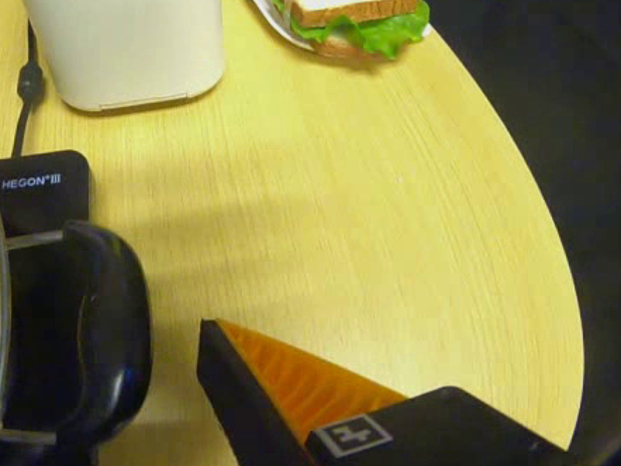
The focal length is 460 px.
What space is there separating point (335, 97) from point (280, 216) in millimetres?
111

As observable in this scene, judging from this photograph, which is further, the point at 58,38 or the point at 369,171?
the point at 369,171

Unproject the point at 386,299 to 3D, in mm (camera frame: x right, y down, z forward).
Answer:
(46, 42, 255)

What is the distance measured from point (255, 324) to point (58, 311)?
0.104 meters

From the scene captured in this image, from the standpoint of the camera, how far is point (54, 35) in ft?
0.658

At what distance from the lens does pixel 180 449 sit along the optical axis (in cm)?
20.1

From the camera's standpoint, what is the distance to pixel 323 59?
0.327 metres

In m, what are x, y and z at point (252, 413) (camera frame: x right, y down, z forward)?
(-0.009, 0.053, 0.111)

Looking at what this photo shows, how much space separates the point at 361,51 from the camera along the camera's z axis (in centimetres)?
30.9

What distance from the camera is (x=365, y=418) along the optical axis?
98mm

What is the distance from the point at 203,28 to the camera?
0.775 ft

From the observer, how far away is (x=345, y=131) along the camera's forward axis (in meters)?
0.299

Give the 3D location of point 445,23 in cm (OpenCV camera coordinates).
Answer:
(29.9, -39.6, 75.5)

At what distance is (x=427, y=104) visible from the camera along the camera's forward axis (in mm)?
321

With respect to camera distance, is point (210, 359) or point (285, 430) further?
point (210, 359)

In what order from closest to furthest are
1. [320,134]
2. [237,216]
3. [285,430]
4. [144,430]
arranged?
[285,430]
[144,430]
[237,216]
[320,134]

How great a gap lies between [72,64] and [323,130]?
0.170 m

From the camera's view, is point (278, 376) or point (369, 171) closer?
point (278, 376)

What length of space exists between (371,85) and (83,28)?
0.686 feet

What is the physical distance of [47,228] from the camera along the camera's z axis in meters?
0.186

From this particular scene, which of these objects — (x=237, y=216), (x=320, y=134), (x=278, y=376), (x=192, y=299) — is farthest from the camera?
(x=320, y=134)

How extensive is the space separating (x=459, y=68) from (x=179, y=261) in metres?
0.276

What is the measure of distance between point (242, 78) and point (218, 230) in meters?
0.134
